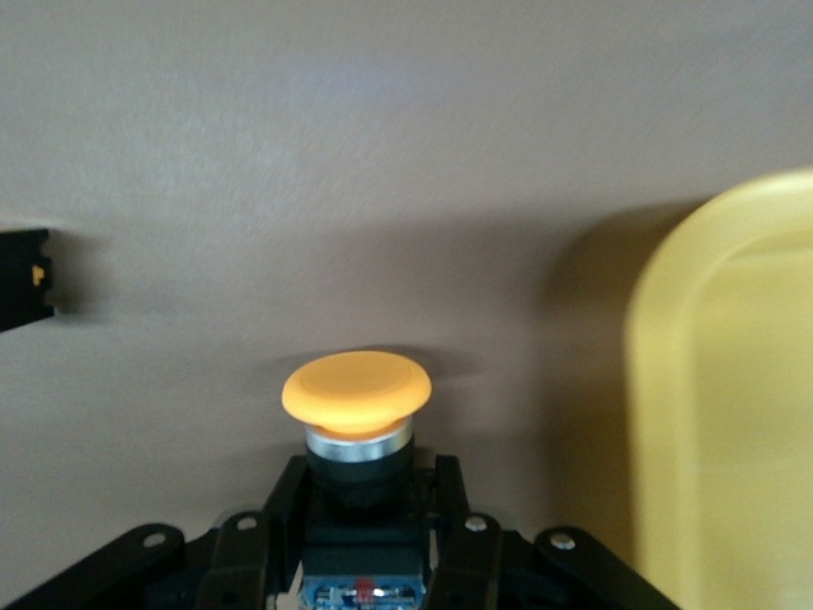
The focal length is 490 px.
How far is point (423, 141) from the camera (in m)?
0.144
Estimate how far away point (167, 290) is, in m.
0.157
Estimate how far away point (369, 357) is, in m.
0.149
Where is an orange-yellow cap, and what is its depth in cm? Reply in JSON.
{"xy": [353, 394], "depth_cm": 12.8}
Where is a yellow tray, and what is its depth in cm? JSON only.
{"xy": [720, 310], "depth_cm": 14.9}
